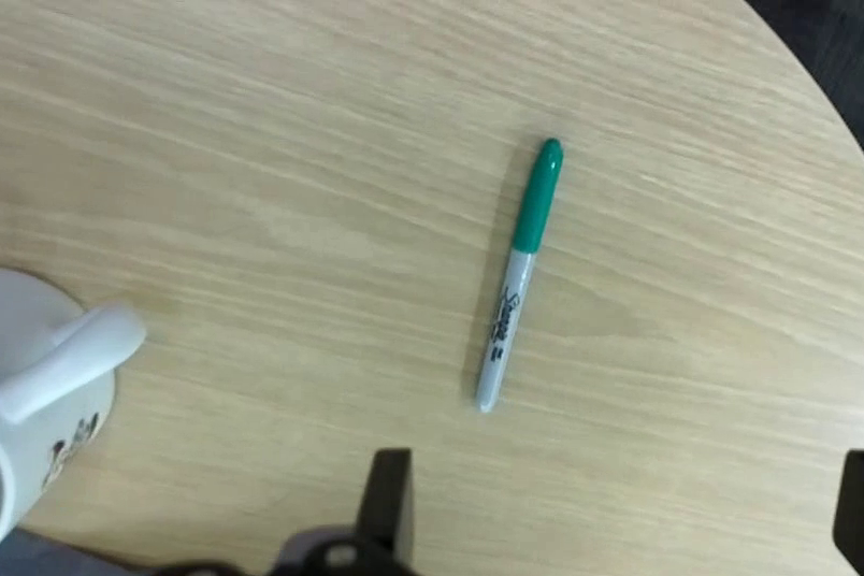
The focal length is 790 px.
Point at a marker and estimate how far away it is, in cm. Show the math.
Location: (533, 216)
Edges: (480, 410), (553, 139)
Apparent size = √((553 - 480)² + (410 - 139)²) = 281 px
Physical size ≈ 13.3 cm
Depth = focal length · physical size / apparent size = 790 · 13.3 / 281 = 37.4 cm
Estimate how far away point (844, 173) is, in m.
0.374
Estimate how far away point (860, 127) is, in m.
1.103
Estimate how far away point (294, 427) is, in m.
0.395
